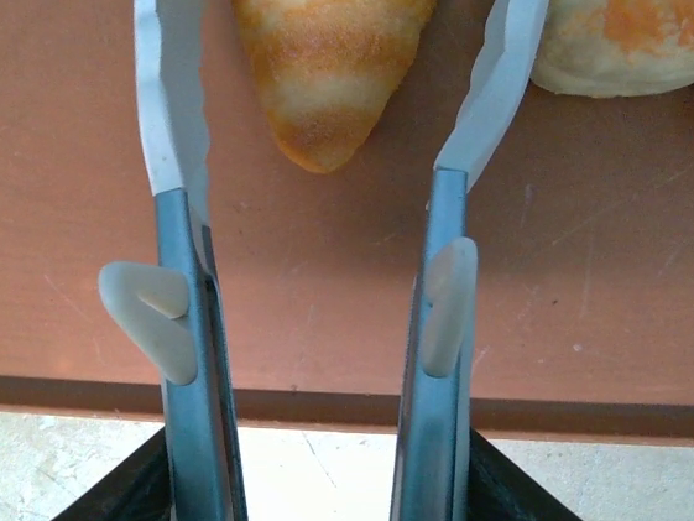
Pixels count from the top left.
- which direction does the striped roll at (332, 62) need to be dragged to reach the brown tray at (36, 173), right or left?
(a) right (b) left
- (b) left
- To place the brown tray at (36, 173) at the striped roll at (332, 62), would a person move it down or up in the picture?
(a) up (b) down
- (a) up
